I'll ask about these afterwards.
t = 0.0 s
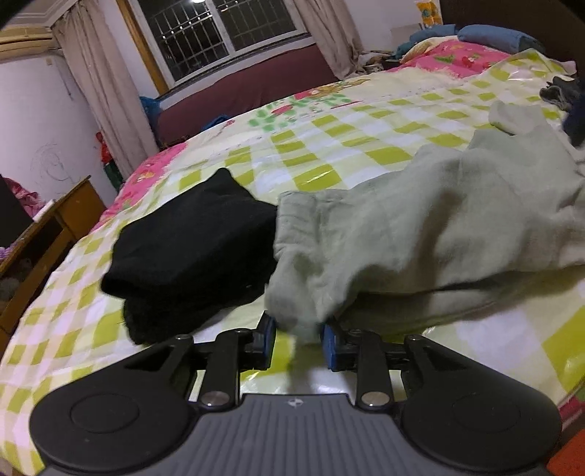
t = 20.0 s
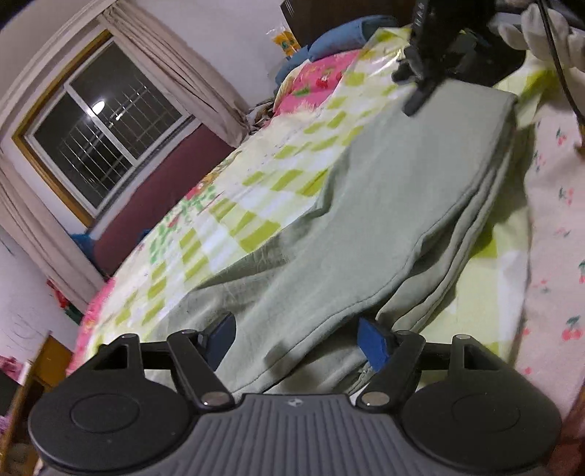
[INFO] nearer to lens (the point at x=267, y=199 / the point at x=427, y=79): point at x=427, y=79
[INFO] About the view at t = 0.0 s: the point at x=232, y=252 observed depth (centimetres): 22.6
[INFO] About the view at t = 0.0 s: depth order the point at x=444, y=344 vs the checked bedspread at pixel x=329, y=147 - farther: checked bedspread at pixel x=329, y=147
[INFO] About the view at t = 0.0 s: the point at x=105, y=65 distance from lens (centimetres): 151.4
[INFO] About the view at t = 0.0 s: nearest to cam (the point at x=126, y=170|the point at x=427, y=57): point at x=427, y=57
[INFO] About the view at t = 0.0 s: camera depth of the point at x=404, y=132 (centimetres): 41.7
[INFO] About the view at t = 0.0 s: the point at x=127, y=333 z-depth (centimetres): 27.1
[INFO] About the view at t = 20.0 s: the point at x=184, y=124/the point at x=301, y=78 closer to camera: point at x=301, y=78
